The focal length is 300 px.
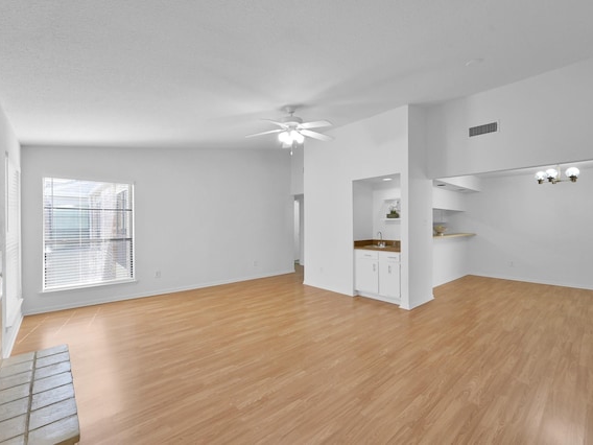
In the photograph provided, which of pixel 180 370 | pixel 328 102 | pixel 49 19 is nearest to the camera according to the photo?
pixel 49 19

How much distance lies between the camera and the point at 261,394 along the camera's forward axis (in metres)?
2.45

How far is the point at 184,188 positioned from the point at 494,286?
675 centimetres

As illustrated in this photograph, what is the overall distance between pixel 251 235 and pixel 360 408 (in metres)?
5.34

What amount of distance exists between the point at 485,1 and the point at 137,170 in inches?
220

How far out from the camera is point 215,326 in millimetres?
4050

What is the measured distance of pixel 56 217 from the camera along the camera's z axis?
4.89 metres

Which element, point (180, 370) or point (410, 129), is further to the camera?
point (410, 129)

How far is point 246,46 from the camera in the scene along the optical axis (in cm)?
252

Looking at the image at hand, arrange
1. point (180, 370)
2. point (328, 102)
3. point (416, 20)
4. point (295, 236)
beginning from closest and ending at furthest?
point (416, 20)
point (180, 370)
point (328, 102)
point (295, 236)

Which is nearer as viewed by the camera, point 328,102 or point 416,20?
point 416,20

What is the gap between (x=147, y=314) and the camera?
4573 mm

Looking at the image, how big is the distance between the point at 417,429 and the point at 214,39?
323cm

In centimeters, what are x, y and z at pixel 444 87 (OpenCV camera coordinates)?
(193, -177, 392)

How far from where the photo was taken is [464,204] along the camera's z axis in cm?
764

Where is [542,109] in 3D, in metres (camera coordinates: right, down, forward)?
(3.13, -1.44, 3.82)

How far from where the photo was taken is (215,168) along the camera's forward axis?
658cm

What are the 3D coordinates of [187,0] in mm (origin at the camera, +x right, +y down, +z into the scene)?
(-700, -1421, 1912)

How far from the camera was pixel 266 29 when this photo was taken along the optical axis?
91.5 inches

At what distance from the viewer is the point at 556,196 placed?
21.1 ft

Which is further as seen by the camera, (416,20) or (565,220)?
(565,220)

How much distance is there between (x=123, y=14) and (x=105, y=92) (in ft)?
4.37

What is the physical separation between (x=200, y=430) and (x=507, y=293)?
5.93 meters
